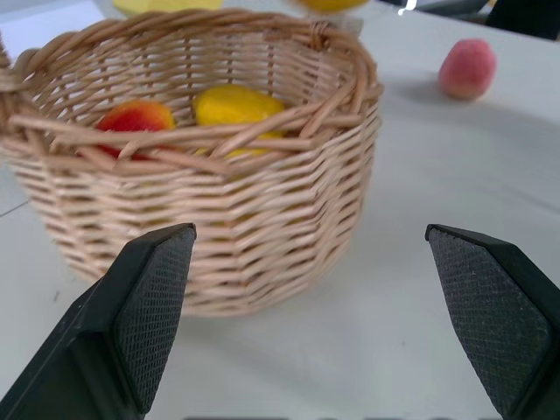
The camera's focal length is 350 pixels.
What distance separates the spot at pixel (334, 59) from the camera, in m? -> Roughly 0.230 m
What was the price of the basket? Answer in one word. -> Unknown
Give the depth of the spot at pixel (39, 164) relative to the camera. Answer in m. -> Roughly 0.137 m
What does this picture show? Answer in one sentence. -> It shows a robot gripper's view of a woven basket with colourful fruit-like objects in it and a pink one lying outside it on a pale surface.
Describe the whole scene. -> A light-brown wicker basket holding red and yellow fruit-like items sits on a pale surface. A pinkish, peach-like object lies on the surface to the right, and part of a blurry yellow object shows at the top. Two dark gripper fingers with textured pads reach in from the lower left and right.
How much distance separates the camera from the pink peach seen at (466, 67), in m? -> Roughly 0.376 m
